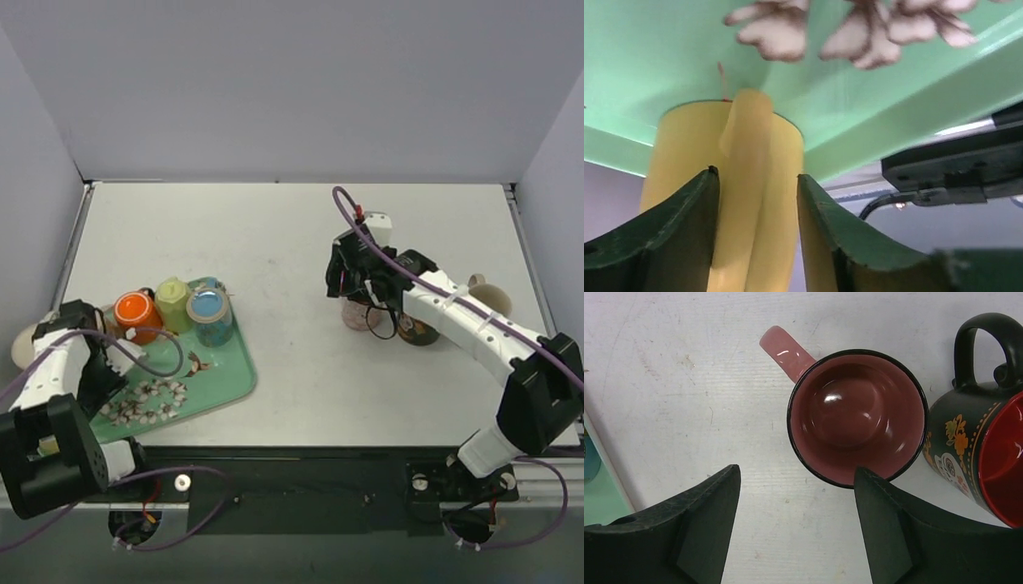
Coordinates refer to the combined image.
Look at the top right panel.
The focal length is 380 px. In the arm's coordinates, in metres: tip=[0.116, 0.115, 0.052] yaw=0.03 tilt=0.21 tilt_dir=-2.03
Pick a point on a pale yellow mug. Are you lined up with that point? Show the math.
Pale yellow mug: pixel (742, 190)
Where the gripper would land: (756, 174)
Offset right in the picture ≈ -0.005 m
Offset up in the picture ≈ -0.002 m
Picture right, in the arm's axes = (cos(yaw), sin(yaw)) = (cos(0.03), sin(0.03)) = (1.000, 0.030)
Picture up, in the arm's axes = (-sin(yaw), cos(yaw)) = (-0.030, 1.000)
Move = offset right × picture right + offset up × picture up = -0.005 × (1.000, 0.030) + (-0.002) × (-0.030, 1.000) = (-0.005, -0.002) m
Goal = tip + move = (0.116, 0.115) + (-0.005, -0.002) = (0.111, 0.113) m
Length of the move = √((-0.005)² + (-0.002)²) = 0.005 m
Lined up (within 0.02 m)? 0.005 < 0.02, so yes
